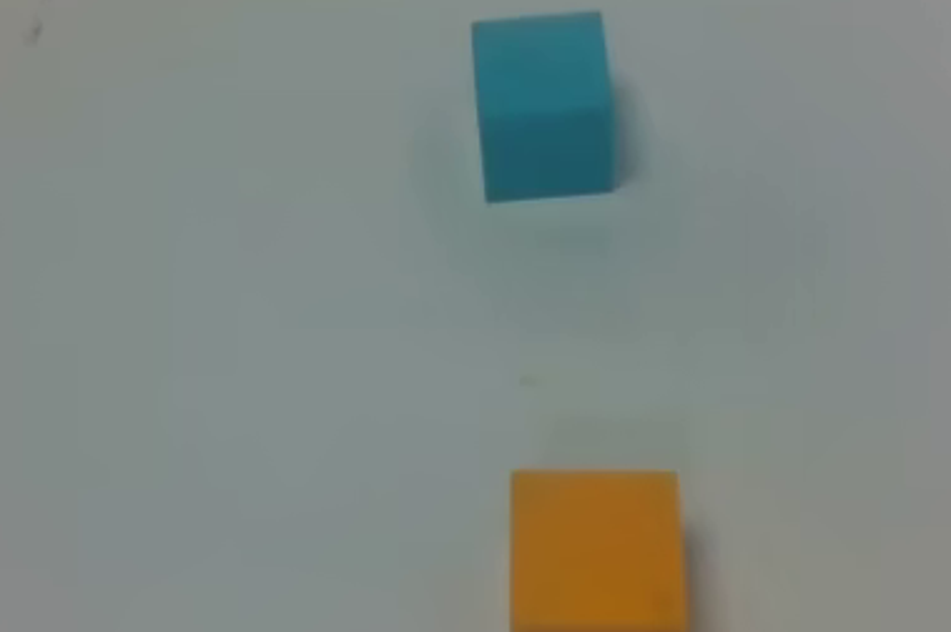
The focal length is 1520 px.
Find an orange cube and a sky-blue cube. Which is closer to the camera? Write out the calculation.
Orange cube: pixel (598, 575), depth ≈ 34.7 cm
Sky-blue cube: pixel (543, 104), depth ≈ 44.3 cm
Depths: 34.7 < 44.3
Answer: orange cube
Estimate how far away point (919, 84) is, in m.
0.493
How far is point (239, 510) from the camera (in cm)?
40.4
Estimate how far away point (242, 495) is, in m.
0.407
